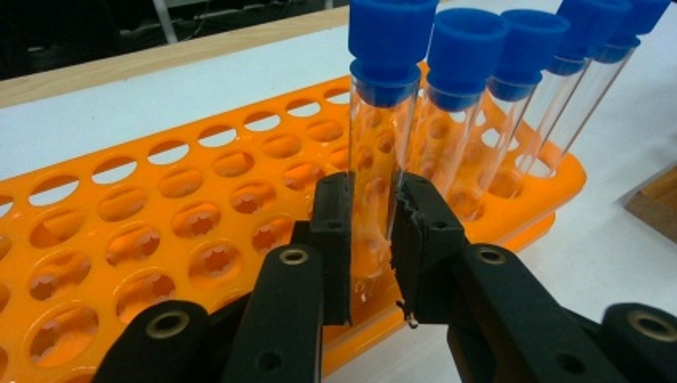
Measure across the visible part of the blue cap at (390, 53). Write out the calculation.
Actual size ≈ 1.3 cm
Opposite edges: (352, 53), (425, 53)
Size in the image = 425 − 352 = 73 px
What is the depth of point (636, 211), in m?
0.192
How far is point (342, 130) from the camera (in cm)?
16.7
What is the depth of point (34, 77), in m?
0.328
